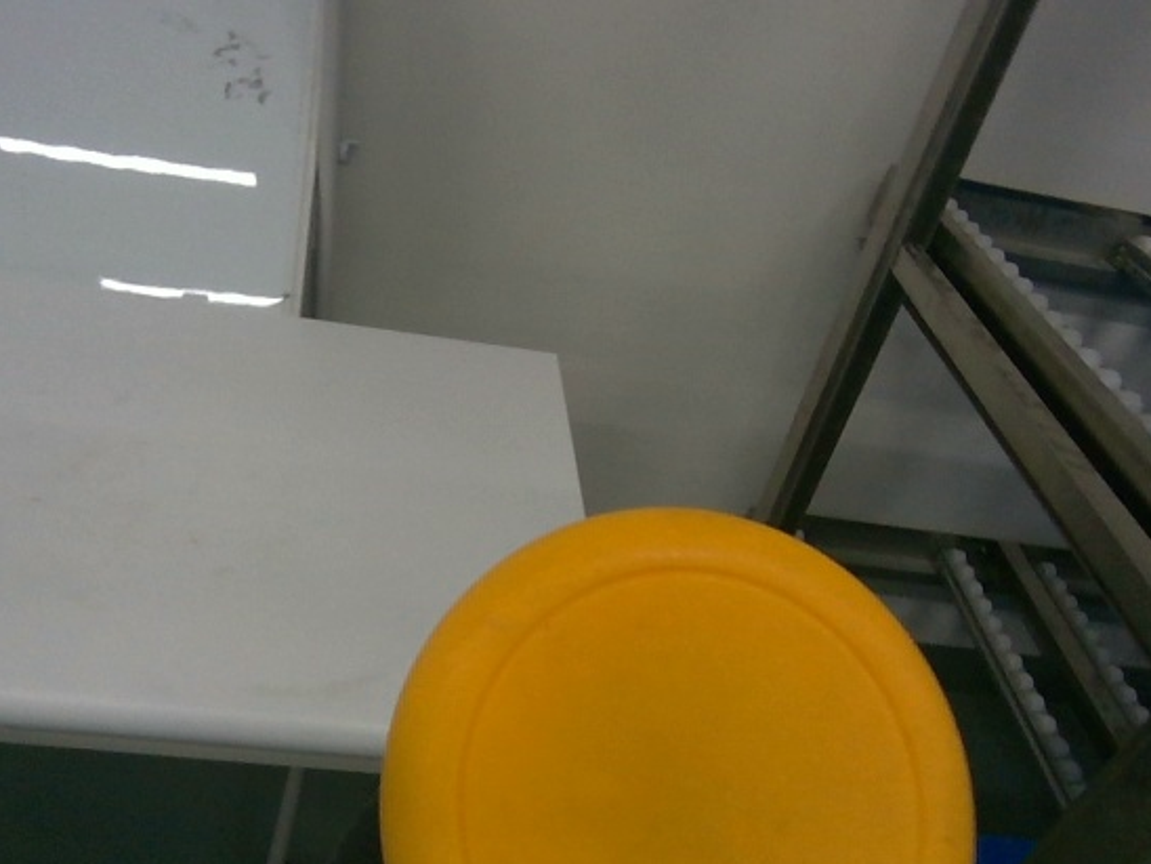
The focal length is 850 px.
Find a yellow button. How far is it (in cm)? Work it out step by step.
Position in the image: (675, 768)
Endpoints: (387, 758), (963, 758)
Size in pixels = 963 - 387 = 576 px
Physical size ≈ 4.5 cm
Distance = focal length × physical size / size in pixels = 850 × 4.5 / 576 = 6.6 cm
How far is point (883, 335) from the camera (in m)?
1.014
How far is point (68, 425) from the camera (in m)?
0.598
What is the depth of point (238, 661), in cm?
45.8
